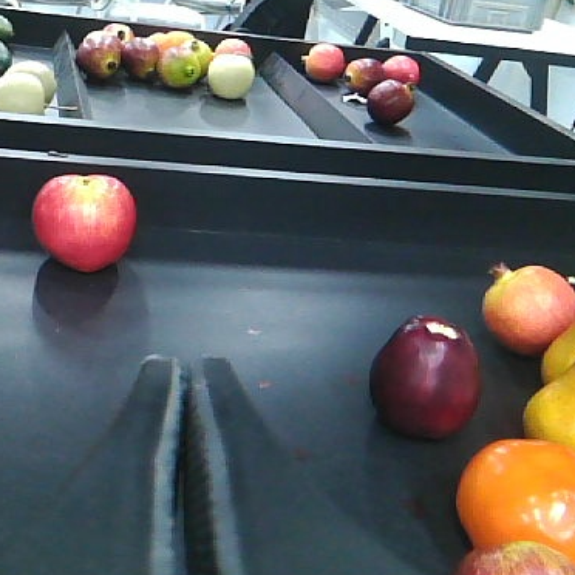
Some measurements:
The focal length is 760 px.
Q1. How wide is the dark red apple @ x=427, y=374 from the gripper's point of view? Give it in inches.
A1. My estimate is 3.0 inches.

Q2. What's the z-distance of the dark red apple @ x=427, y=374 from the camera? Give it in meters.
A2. Roughly 0.534 meters from the viewpoint.

